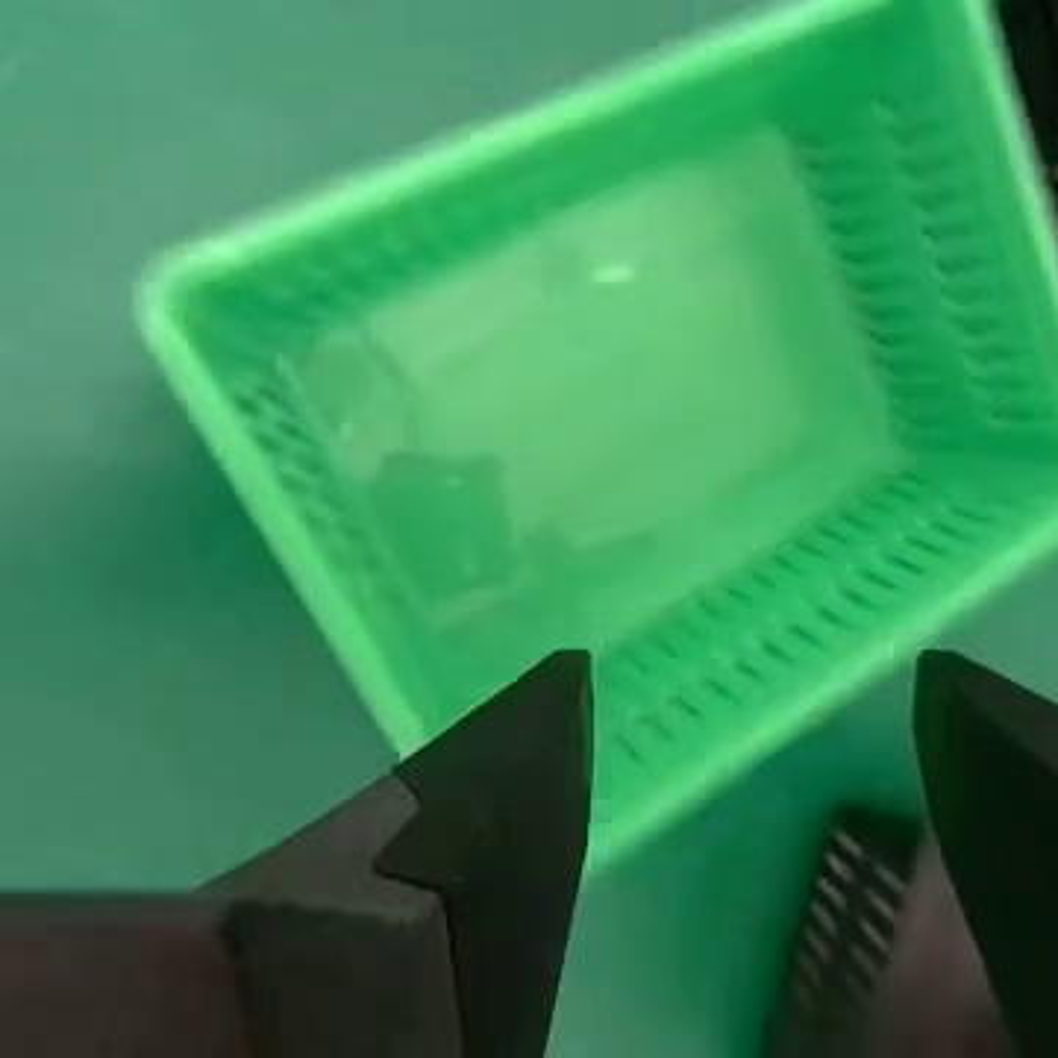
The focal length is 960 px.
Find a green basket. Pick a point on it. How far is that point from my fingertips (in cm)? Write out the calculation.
Where the fingertips would meet: pixel (754, 703), depth ≈ 11.0 cm
Green basket: pixel (636, 380), depth ≈ 21.8 cm
Forward = object depth - fingertip depth = 21.8 - 11.0 = 10.8 cm
Right of the fingertips ≈ -1.7 cm
Down from the fingertips ≈ -5.5 cm
Straight-line distance = sqrt(forward^2 + right^2 + down^2) = sqrt(10.8^2 + (-1.7)^2 + (-5.5)^2) = 12.2 cm
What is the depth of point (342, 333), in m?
0.191
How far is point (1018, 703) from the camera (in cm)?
9.0
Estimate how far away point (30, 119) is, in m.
0.172
